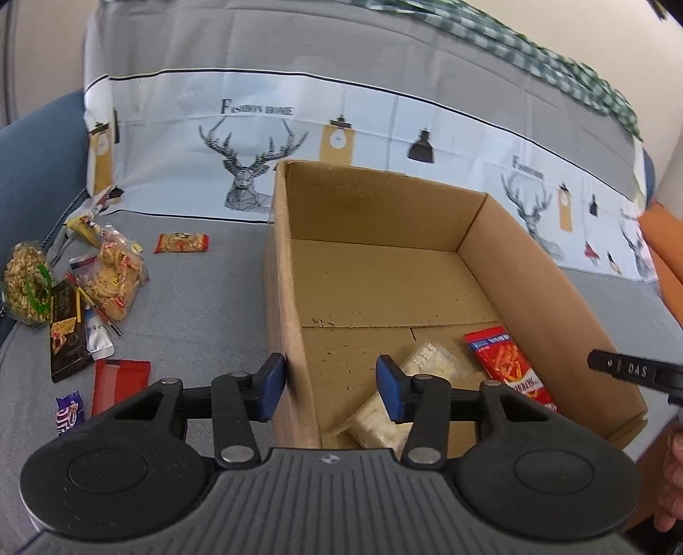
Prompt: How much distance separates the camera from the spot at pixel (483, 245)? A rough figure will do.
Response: 38 cm.

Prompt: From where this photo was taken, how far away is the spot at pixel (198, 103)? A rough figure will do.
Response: 44 cm.

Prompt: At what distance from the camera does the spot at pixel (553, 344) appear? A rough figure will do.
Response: 27 cm.

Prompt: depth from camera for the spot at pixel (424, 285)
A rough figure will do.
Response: 36 cm.

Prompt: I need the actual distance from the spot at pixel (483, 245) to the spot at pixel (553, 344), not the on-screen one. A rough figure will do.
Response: 16 cm.

